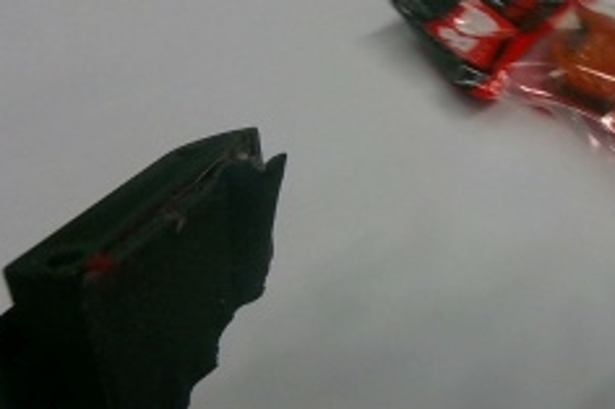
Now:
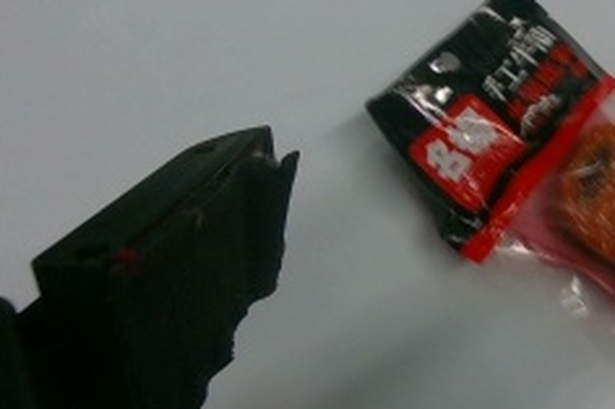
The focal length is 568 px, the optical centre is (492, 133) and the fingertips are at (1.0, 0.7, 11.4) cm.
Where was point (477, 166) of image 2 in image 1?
[482, 42]
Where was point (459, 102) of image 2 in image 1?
[464, 4]
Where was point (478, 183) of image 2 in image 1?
[483, 52]
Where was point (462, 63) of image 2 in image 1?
out of view
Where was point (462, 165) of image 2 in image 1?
[469, 43]
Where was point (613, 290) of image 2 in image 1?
[598, 118]
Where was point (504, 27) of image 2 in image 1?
out of view
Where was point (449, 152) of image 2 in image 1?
[458, 35]
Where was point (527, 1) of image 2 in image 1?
out of view
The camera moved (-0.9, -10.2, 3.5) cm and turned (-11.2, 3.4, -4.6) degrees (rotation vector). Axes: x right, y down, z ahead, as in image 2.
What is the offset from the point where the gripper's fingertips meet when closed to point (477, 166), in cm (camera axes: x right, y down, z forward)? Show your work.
Match in image 1: (482, 42)
Lens distortion: small
Without the rotation = (482, 42) rotated by (11.2, -3.4, 4.6) degrees = (459, -79)
Shift in y = -79 - 166 = -245 px
Pixels from centre = -79 - 133 = -212 px
Depth = (focal length × move down - pixels from centre × move ahead) / shift = (568 × (-10.2) - (-212) × 3.5) / (-245) = (-5793.6 - (-742)) / (-245) = -5051.6 / (-245) = 20.6 cm
Right of the camera = (x - centre x) × depth / focal length = (477 - 492) × 20.6 / 568 = -0.5 cm
Down from the camera = (y - centre y) × depth / focal length = (166 - 133) × 20.6 / 568 = 1.2 cm
Offset = (right, down, depth) - fingertips = (-0.5, 1.2, 20.6) - (1.0, 0.7, 11.4) = (-1.5, 0.5, 9.2) cm
Between the fingers? no
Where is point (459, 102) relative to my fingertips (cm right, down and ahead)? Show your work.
Match in image 1: (464, 4)
Lens distortion: small
Without the rotation = (464, 4) rotated by (11.2, -3.4, 4.6) degrees = (443, -124)
Shift in y = -124 - 102 = -226 px
Pixels from centre = -124 - 133 = -257 px
Depth = (focal length × move down - pixels from centre × move ahead) / shift = (568 × (-10.2) - (-257) × 3.5) / (-226) = (-5793.6 - (-899.5)) / (-226) = -4894.1 / (-226) = 21.7 cm
Right of the camera = (x - centre x) × depth / focal length = (459 - 492) × 21.7 / 568 = -1.3 cm
Down from the camera = (y - centre y) × depth / focal length = (102 - 133) × 21.7 / 568 = -1.2 cm
Offset = (right, down, depth) - fingertips = (-1.3, -1.2, 21.7) - (1.0, 0.7, 11.4) = (-2.3, -1.9, 10.3) cm
Between the fingers? no
